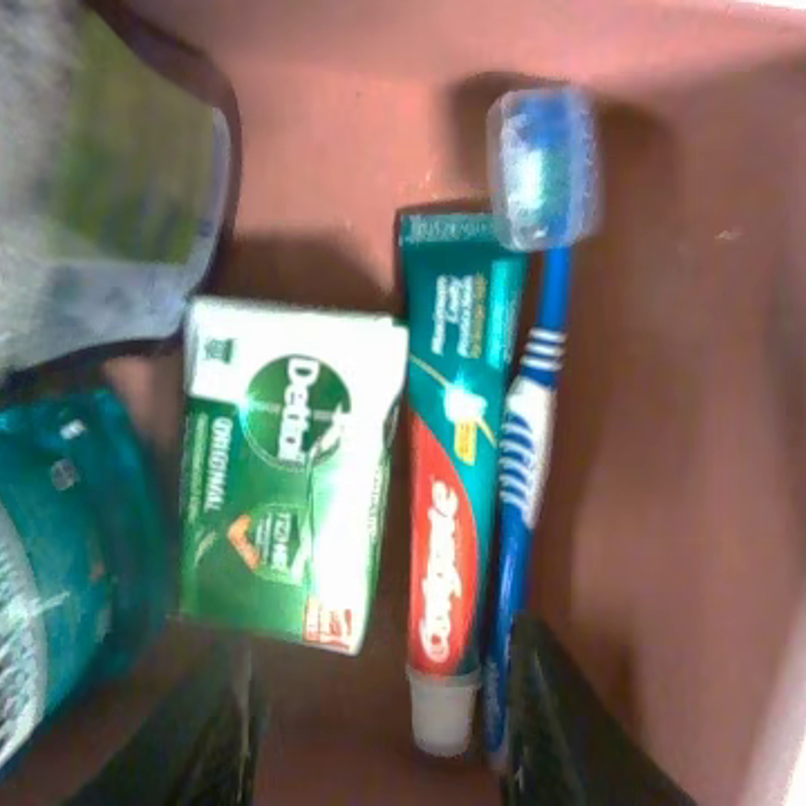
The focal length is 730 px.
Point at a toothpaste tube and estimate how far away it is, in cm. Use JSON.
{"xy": [462, 269], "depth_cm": 18.5}
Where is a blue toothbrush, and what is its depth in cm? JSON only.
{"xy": [542, 122], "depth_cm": 16.7}
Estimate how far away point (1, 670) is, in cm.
13.9
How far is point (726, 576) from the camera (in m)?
0.20
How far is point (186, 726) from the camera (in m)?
0.07
